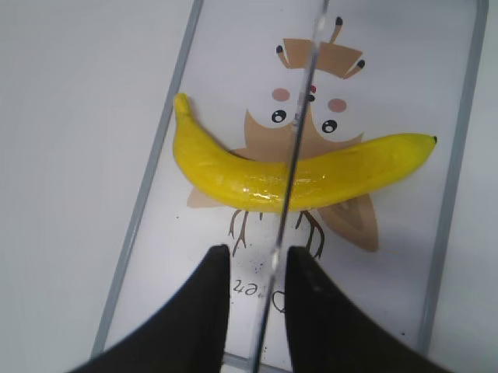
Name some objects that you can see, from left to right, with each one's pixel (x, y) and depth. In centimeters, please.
- yellow banana: [336, 176]; 24.4 cm
- white tray: [387, 67]; 28.8 cm

